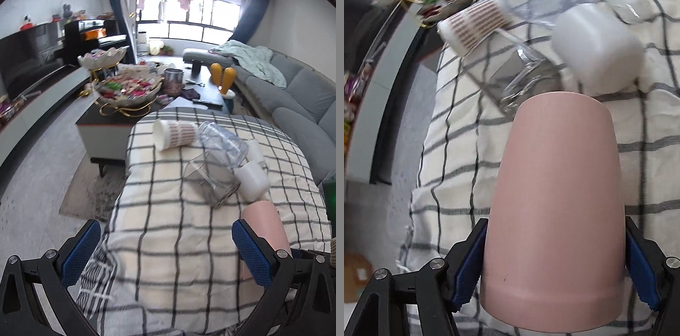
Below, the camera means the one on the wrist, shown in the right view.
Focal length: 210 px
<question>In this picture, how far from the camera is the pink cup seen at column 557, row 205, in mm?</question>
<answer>84</answer>
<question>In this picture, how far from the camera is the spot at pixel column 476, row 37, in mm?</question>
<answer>260</answer>
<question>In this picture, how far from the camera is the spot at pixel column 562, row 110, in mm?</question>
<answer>99</answer>
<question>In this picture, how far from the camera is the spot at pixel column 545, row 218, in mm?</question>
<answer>83</answer>
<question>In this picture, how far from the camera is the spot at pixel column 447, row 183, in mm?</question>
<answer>259</answer>
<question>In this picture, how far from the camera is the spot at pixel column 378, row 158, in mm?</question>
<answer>1269</answer>
